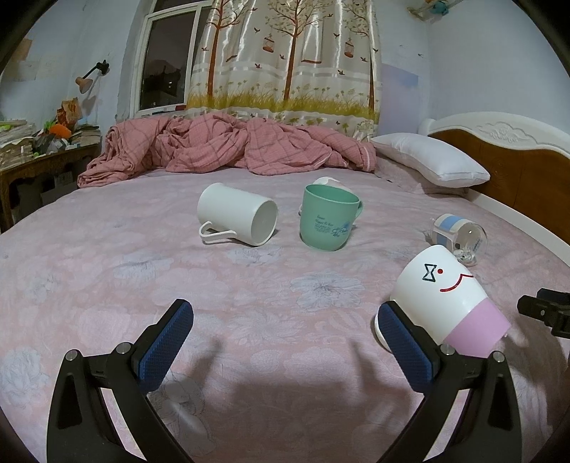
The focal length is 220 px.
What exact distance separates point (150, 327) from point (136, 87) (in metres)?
1.894

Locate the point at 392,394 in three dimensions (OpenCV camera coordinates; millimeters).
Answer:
(79, 113, 114)

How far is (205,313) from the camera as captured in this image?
0.613ft

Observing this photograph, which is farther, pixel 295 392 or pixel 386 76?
pixel 386 76

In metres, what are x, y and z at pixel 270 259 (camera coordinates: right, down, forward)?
(-0.019, 0.028, 0.293)

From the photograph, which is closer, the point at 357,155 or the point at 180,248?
the point at 180,248

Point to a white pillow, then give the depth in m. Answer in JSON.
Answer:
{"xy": [430, 160], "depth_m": 0.724}

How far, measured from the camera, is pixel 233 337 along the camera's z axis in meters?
0.166

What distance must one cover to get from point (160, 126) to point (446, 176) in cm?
131.7

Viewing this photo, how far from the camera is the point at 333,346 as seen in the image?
0.163 metres

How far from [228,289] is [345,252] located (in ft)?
0.611

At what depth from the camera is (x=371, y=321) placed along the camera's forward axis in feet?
0.618

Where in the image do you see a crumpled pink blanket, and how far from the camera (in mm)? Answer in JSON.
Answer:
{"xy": [220, 146], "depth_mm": 887}

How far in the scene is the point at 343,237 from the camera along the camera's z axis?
1.099ft

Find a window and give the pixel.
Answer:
(166, 60)

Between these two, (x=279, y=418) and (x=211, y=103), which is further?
(x=211, y=103)

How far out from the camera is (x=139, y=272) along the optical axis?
0.228 m

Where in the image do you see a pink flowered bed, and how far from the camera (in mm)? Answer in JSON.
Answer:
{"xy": [249, 284], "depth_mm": 241}

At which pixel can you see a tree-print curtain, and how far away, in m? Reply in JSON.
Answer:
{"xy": [285, 57], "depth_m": 1.022}

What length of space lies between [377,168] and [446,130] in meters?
0.593

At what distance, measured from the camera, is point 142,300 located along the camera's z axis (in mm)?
186

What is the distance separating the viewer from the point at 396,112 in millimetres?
1193
